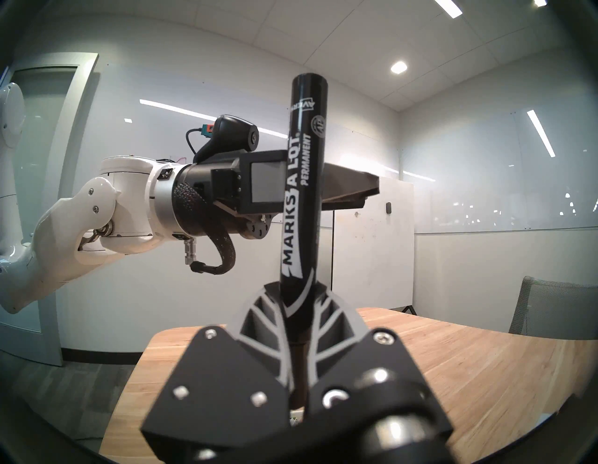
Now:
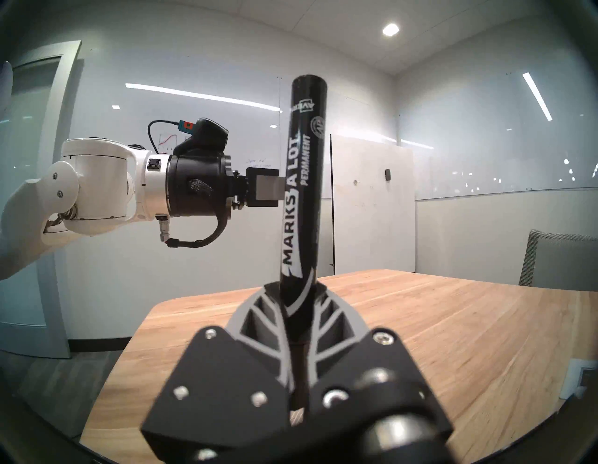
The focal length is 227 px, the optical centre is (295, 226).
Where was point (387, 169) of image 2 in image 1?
[388, 203]
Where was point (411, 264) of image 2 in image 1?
[408, 295]
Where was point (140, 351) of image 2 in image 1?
[143, 384]
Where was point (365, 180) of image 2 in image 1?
[366, 212]
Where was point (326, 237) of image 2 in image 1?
[325, 265]
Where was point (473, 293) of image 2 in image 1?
[462, 341]
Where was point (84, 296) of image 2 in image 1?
[81, 307]
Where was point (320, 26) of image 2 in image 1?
[331, 61]
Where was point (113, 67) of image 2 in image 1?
[129, 85]
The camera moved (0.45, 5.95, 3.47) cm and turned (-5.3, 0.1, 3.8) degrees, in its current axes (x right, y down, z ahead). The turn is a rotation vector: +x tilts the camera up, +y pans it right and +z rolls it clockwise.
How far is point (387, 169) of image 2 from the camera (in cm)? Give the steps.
Match in image 1: (388, 203)
Lens distortion: small
Corrected for the turn = (388, 203) rotated by (5.3, -0.1, -3.8) degrees = (386, 175)
Parallax in y = 175 - 169 = 6 px, too small to triangulate
Depth by eye ≈ 243.1 cm
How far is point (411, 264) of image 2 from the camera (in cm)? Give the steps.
Match in image 1: (408, 295)
Lens distortion: small
Corrected for the turn = (408, 295) rotated by (5.3, -0.1, -3.8) degrees = (409, 265)
Parallax in x = 409 - 411 = -2 px, too small to triangulate
Depth by eye ≈ 266.7 cm
